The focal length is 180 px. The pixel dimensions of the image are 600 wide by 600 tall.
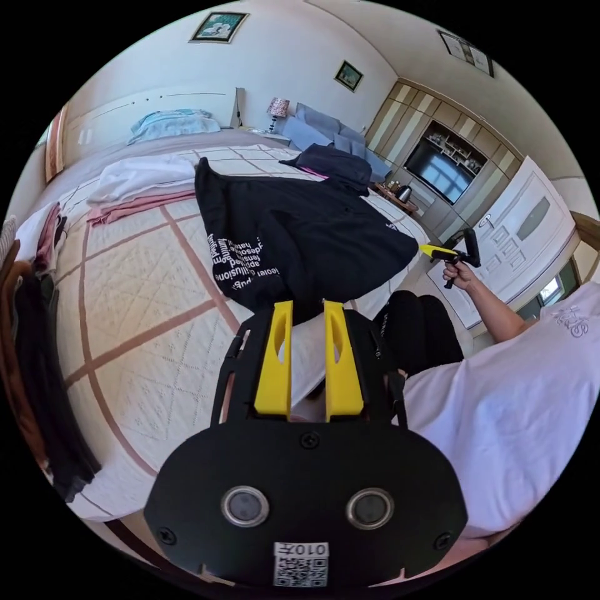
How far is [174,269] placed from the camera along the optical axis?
0.604 ft

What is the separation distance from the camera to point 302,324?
0.214 m

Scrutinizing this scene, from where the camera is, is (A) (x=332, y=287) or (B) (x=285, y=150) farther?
(B) (x=285, y=150)

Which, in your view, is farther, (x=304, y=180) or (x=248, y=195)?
(x=304, y=180)

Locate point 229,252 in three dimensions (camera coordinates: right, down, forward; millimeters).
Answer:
(-94, -69, 208)

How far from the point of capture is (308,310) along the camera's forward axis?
217 mm

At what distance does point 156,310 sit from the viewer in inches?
6.00

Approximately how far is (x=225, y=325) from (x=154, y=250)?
16.3 centimetres

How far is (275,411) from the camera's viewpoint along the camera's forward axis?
6.1 centimetres

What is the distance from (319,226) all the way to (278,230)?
11.7 centimetres

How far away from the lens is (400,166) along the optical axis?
7.761ft

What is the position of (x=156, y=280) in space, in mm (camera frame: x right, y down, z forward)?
(-177, -31, 168)

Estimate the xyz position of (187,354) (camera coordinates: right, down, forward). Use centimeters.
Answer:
(-11.3, 4.6, 14.7)

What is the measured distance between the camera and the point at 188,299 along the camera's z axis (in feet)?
0.572

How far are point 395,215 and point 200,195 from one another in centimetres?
72.3

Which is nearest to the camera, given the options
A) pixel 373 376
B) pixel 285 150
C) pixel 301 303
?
pixel 373 376

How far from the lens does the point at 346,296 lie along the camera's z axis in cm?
26.5

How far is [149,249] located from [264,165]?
560mm

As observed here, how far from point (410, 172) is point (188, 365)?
155.58 inches

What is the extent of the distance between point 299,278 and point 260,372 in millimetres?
165

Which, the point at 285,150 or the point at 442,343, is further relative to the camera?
the point at 285,150

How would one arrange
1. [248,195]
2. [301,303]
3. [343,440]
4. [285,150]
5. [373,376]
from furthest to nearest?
1. [285,150]
2. [248,195]
3. [301,303]
4. [373,376]
5. [343,440]

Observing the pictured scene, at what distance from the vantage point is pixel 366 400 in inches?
2.47
